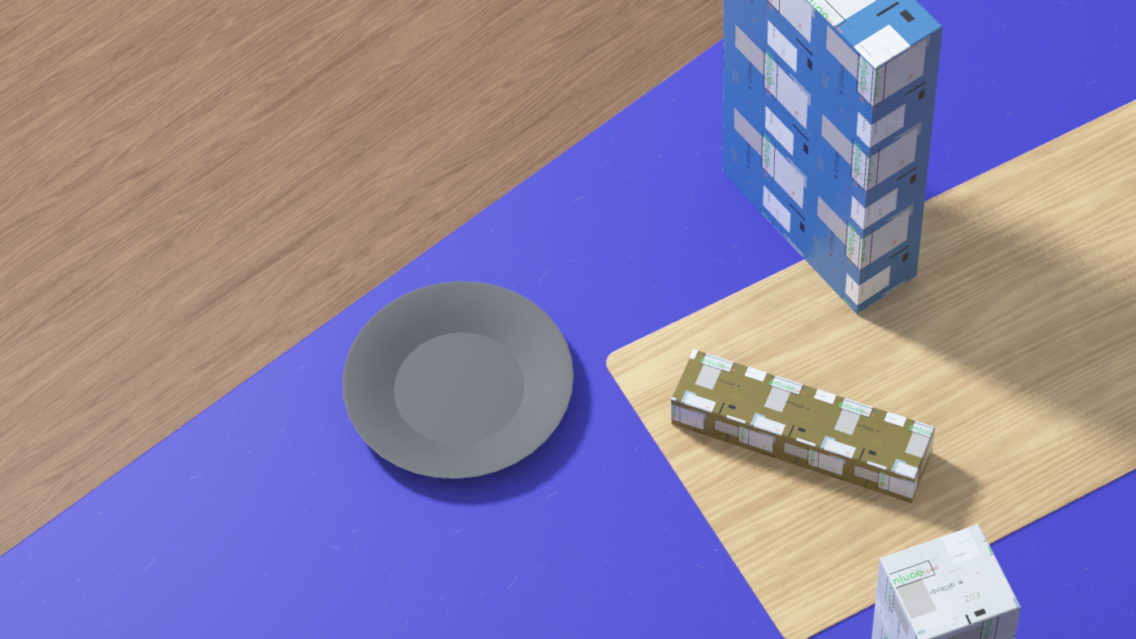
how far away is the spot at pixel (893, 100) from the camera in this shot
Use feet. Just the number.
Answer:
7.0
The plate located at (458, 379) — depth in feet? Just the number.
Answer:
7.7
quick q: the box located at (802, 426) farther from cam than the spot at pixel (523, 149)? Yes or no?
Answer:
no
